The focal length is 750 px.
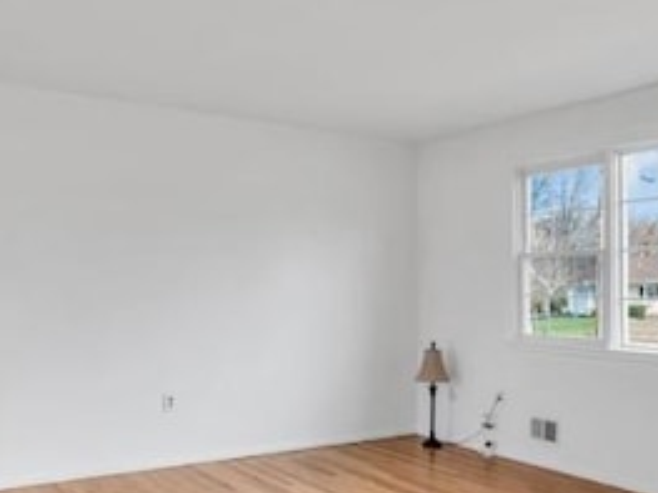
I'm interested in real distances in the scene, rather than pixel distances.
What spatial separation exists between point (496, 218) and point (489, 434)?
1707mm

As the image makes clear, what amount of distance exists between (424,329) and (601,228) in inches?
81.3

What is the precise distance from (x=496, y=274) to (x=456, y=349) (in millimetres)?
784

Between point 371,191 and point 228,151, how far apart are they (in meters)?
1.33

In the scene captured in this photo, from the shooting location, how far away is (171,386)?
18.0 ft

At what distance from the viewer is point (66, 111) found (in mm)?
5250

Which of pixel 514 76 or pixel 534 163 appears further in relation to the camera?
pixel 534 163

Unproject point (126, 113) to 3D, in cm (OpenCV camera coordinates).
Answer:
(-139, -92, 546)

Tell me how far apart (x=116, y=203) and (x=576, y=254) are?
3252 millimetres

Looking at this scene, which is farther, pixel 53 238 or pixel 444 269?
pixel 444 269

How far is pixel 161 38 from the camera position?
4.09 m

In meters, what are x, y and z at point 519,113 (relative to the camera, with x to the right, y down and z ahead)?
(1.44, -0.98, 5.55)

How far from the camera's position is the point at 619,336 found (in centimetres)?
487

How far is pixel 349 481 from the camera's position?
16.2ft

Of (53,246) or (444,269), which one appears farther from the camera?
(444,269)

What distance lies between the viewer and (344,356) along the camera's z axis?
6.28 metres

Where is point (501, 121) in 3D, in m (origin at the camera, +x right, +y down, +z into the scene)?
(1.36, -0.97, 5.80)

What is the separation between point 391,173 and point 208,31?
2.96m

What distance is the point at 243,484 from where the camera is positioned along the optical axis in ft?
16.1

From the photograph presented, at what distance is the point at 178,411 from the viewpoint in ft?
18.0

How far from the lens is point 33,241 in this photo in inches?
200
